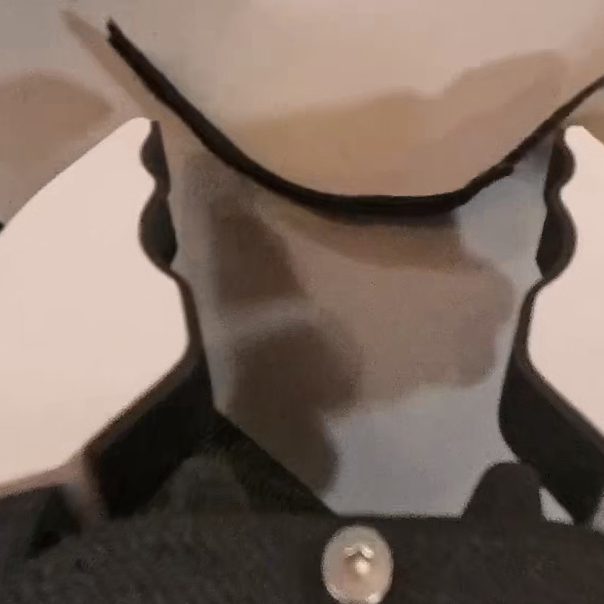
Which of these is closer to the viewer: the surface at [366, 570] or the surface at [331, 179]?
the surface at [366, 570]
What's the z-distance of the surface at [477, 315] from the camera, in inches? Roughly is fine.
6 in
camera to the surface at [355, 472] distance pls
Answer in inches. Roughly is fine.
6 in
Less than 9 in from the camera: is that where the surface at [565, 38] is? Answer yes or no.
yes
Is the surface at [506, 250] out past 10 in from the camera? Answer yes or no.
no
